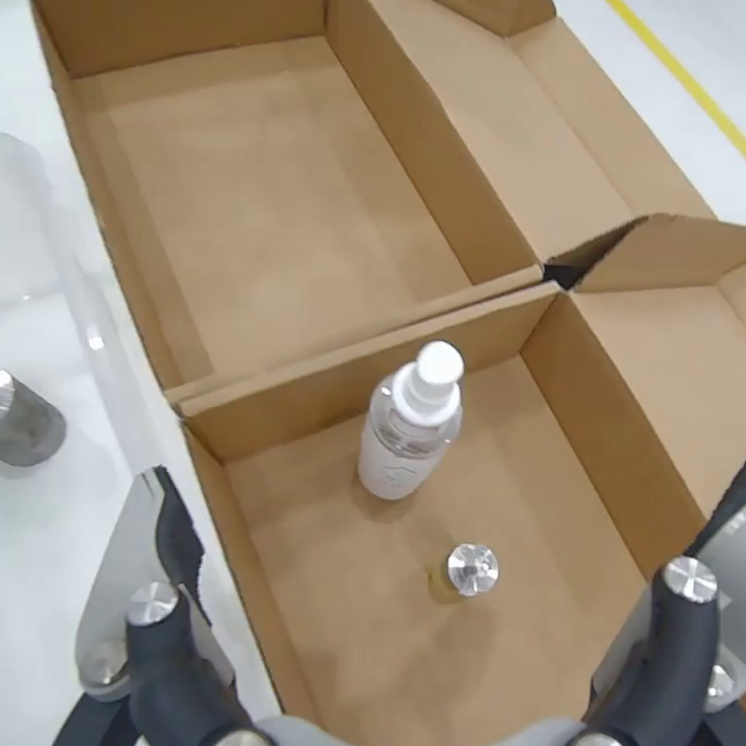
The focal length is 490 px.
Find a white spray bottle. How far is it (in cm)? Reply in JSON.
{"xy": [408, 426], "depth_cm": 19.0}
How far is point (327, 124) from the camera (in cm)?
36.8
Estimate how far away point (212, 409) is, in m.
0.22
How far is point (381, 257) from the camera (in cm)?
33.8
